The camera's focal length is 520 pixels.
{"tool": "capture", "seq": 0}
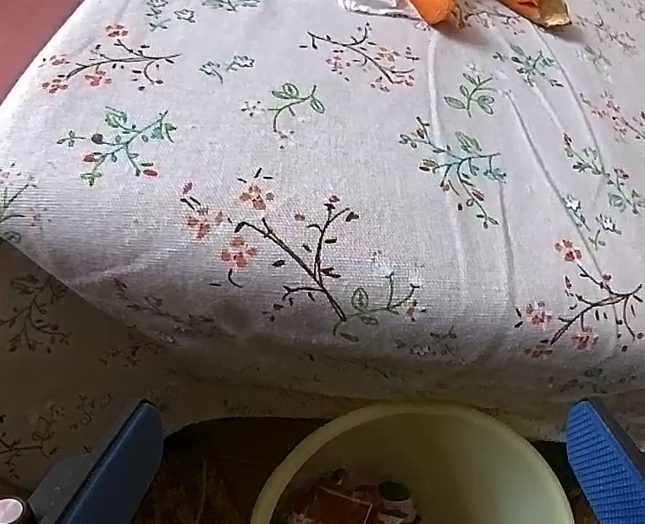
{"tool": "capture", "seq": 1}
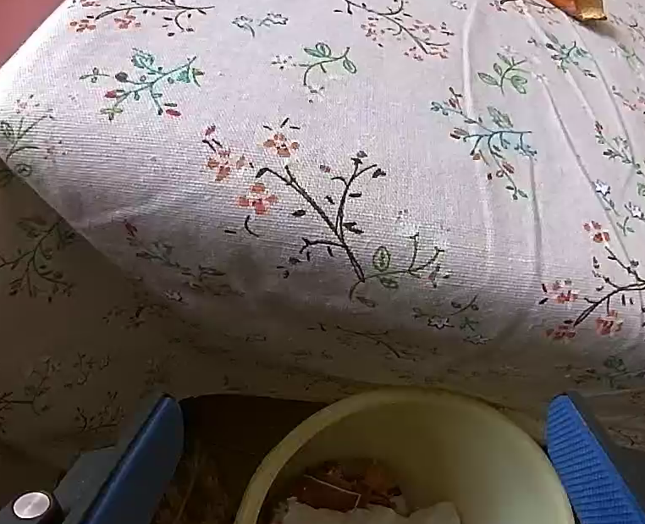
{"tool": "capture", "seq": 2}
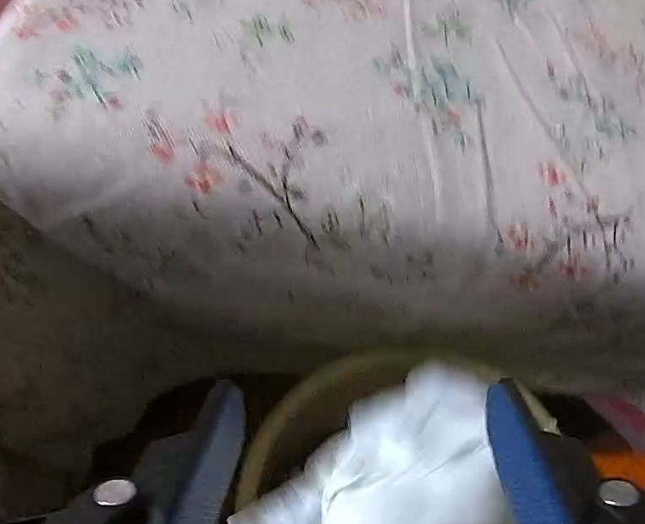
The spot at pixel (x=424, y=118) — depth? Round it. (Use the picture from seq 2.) ~7 inches
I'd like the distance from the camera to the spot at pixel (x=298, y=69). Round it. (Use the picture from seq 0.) ~9 inches
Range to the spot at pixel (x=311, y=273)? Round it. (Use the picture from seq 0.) ~7 inches
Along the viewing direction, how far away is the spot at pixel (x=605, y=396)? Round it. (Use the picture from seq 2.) ~14 inches
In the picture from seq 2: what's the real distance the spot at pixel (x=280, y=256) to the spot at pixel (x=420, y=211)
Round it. ~2 inches
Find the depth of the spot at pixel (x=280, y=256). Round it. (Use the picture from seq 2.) ~7 inches
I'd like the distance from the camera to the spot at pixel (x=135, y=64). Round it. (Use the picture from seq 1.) ~7 inches
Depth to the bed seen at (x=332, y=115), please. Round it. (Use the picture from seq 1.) ~7 inches
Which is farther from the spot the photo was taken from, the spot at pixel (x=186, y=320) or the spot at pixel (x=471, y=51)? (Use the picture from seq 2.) The spot at pixel (x=186, y=320)
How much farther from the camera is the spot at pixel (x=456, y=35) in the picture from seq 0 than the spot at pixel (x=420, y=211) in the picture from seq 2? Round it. 4 inches
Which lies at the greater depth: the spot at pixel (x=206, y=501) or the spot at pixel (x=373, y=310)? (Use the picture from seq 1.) The spot at pixel (x=206, y=501)
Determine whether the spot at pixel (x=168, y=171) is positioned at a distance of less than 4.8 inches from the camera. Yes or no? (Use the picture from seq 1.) No
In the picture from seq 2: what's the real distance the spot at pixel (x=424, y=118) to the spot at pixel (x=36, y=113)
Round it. ~5 inches
